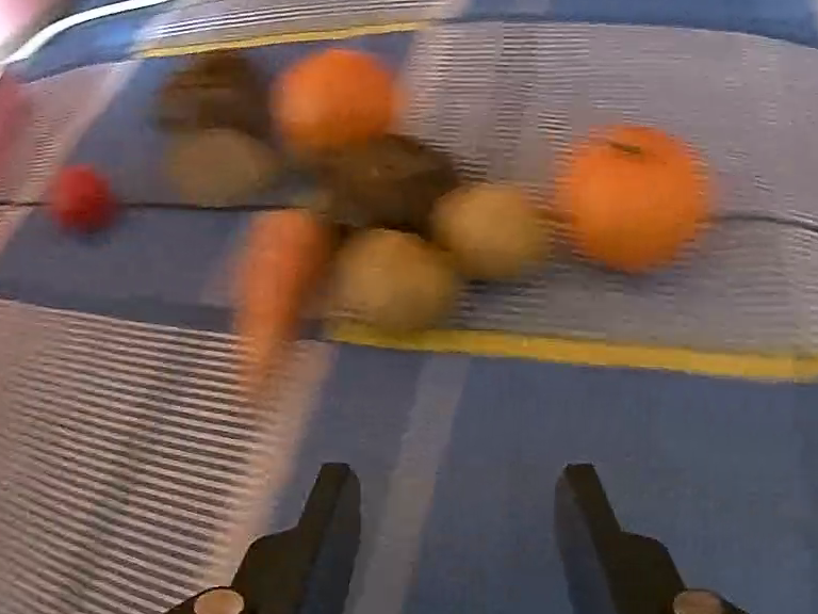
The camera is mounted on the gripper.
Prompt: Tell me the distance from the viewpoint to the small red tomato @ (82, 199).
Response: Roughly 21.6 cm

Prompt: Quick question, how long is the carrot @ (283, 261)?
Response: Roughly 5.2 cm

